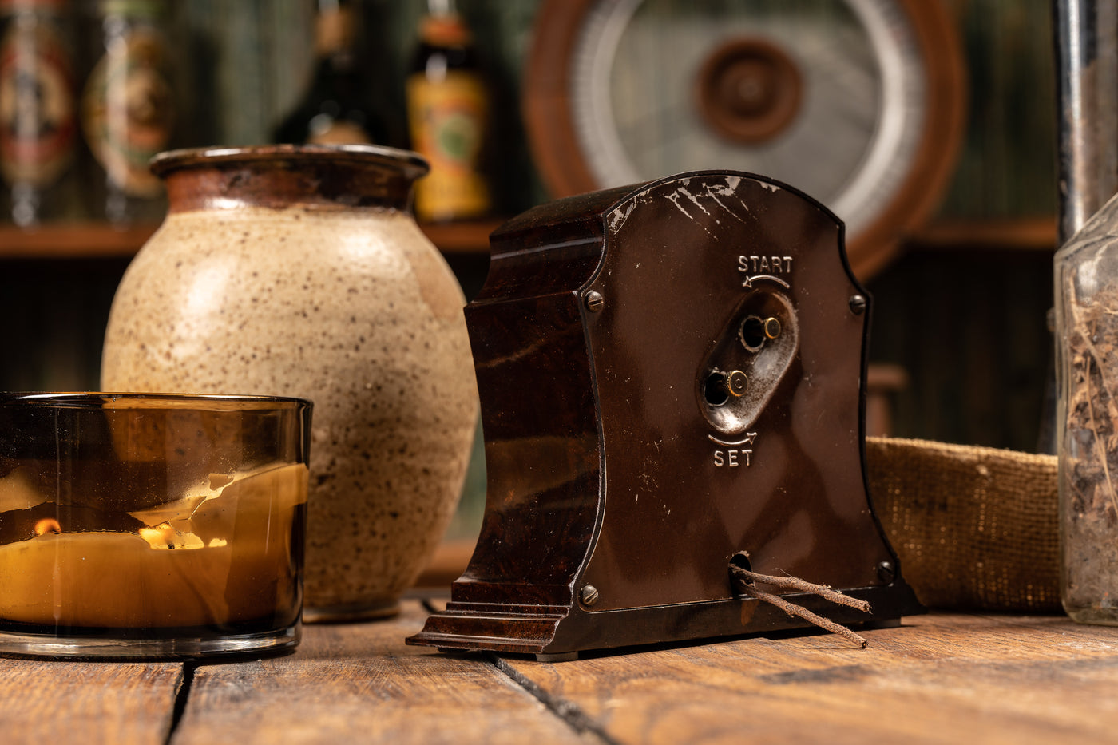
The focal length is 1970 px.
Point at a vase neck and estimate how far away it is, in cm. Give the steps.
Position in the image: (288, 177)
Opposite edges: (161, 177), (425, 170)
Span in pixels = √((425 - 161)² + (177 - 170)²) = 264 px
Actual span ≈ 10.8 cm
Depth = focal length · actual span / span in pixels = 1970 · 10.8 / 264 = 80.6 cm
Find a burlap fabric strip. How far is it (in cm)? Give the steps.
Position in the image: (969, 522)
Opposite edges: (866, 446), (1058, 588)
Span in pixels = √((1058 - 866)² + (588 - 446)²) = 239 px
Actual span ≈ 9.5 cm
Depth = focal length · actual span / span in pixels = 1970 · 9.5 / 239 = 78.3 cm
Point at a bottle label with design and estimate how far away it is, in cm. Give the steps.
Position in the image: (128, 109)
Opposite edges: (126, 192), (133, 31)
Span in pixels = √((133 - 126)² + (192 - 31)²) = 161 px
Actual span ≈ 10.4 cm
Depth = focal length · actual span / span in pixels = 1970 · 10.4 / 161 = 127.3 cm
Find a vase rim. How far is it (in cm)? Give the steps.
Position in the image: (291, 153)
Opposite edges: (152, 158), (422, 158)
Span in pixels = 422 - 152 = 270 px
Actual span ≈ 11.0 cm
Depth = focal length · actual span / span in pixels = 1970 · 11.0 / 270 = 80.3 cm
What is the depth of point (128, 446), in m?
0.665
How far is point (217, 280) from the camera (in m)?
0.776
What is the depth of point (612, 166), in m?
1.295
